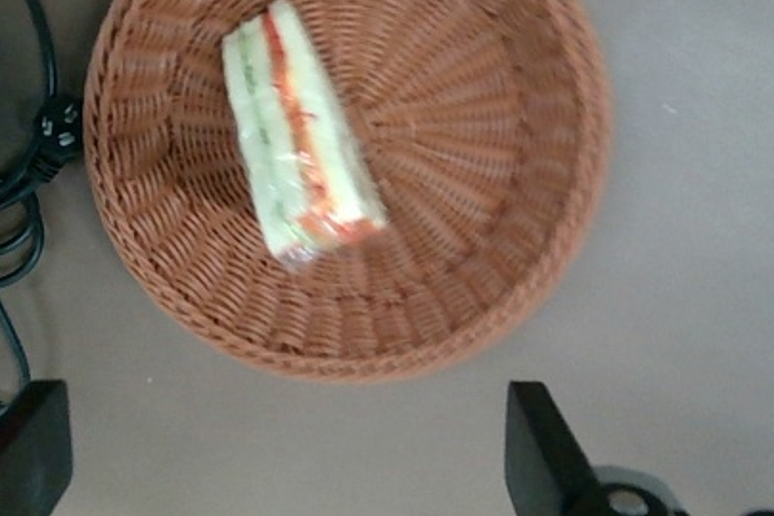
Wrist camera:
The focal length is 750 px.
Prompt: how wide is the sandwich at <297, 154>, more than 0.1 m?
Response: no

Prompt: Give the depth of the sandwich at <297, 154> relative to the camera. Answer in metres. No need to be exact.
Response: Seen from the camera, the sandwich at <297, 154> lies at a depth of 0.37 m.

Prompt: Report the depth value at the basket at <499, 68>. Answer in metres. No need to be exact.
Response: The camera depth at the basket at <499, 68> is 0.44 m.

